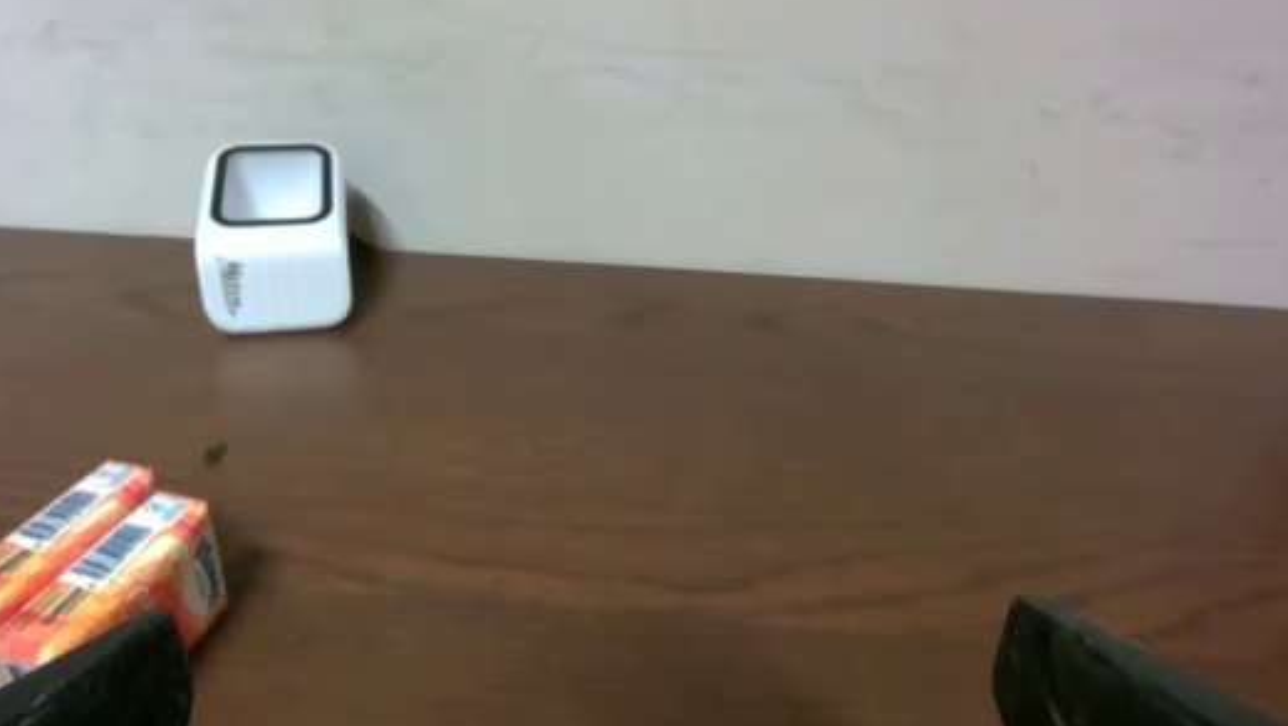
Operator: Quick check: width of the scanner in mm?
Robot: About 88 mm.
